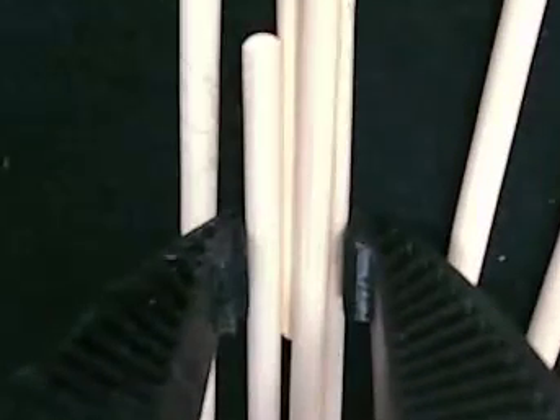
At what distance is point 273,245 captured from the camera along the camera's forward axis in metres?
0.123

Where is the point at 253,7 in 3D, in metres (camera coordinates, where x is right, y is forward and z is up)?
(-0.004, 0.108, 0.030)

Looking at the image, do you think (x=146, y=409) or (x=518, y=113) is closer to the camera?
(x=146, y=409)

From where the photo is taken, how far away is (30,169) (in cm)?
11.8

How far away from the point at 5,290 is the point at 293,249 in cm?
4.9

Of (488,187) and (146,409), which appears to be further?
(488,187)

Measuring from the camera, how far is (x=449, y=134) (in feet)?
0.379

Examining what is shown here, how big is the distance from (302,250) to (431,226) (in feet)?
0.071

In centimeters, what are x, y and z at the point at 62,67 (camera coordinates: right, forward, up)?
(-3.3, 11.2, 2.1)

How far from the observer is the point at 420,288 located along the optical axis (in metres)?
0.110

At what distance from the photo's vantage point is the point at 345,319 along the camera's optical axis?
0.429 ft

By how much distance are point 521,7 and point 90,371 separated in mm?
78

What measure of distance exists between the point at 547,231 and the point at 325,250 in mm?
37

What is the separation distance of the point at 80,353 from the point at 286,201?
4.0 cm

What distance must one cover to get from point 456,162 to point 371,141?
1.4 cm

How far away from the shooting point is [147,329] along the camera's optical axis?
0.102 meters

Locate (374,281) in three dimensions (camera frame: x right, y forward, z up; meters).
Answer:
(0.015, 0.115, -0.011)

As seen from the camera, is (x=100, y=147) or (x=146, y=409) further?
(x=100, y=147)

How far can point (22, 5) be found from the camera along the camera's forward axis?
0.108 m

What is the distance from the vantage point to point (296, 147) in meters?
0.117

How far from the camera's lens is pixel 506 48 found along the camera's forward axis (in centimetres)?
10.8
